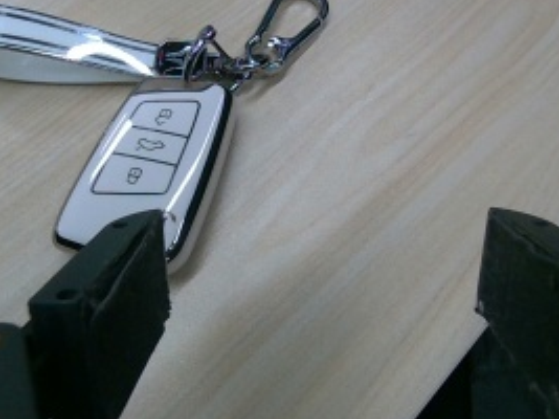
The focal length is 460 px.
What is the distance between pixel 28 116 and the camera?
0.158 meters

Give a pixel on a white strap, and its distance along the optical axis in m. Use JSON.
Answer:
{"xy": [45, 45], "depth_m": 0.148}

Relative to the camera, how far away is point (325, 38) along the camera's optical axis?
6.77 inches

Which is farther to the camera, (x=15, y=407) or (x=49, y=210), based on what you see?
(x=49, y=210)

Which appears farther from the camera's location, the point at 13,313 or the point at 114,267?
the point at 13,313

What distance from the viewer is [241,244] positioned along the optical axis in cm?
14.2

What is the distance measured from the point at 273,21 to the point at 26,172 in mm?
104

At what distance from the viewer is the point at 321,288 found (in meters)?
0.137

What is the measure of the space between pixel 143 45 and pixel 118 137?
0.134 feet

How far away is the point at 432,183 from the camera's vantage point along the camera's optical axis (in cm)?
15.0

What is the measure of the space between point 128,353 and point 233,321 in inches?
2.28

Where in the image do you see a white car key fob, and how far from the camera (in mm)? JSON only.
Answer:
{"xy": [147, 166], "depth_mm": 134}

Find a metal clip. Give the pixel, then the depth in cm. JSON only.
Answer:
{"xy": [285, 17], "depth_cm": 17.5}

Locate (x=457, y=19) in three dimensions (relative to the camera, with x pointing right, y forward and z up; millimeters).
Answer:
(70, 177, 75)

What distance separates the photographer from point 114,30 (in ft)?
0.565

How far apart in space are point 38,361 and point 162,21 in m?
0.143

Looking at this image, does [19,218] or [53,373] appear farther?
[19,218]

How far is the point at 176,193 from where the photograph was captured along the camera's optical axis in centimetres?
13.0

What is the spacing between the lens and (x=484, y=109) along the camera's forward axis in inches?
6.36

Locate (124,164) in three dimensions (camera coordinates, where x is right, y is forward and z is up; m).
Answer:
(-0.045, 0.134, 0.013)
